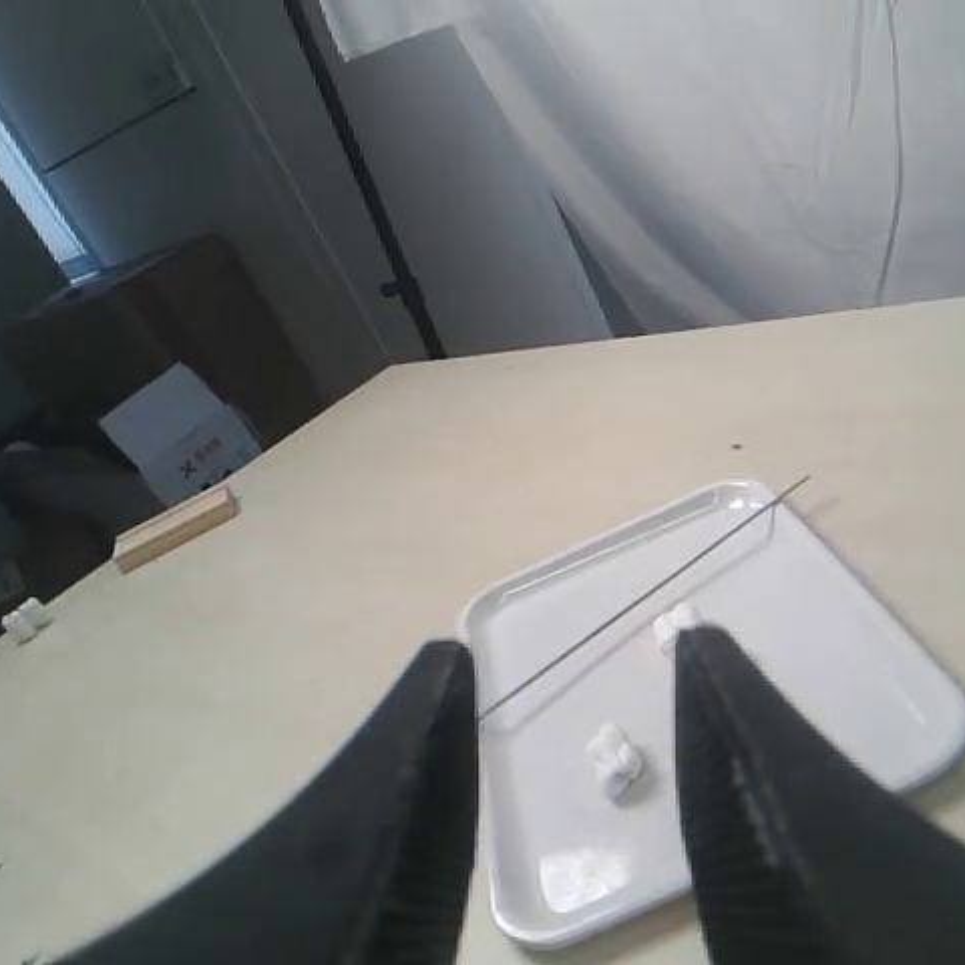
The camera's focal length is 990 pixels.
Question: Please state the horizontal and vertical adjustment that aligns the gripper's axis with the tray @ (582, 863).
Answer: 0.008 metres right and 0.213 metres down.

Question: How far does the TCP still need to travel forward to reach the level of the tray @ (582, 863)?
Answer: 0.202 metres.

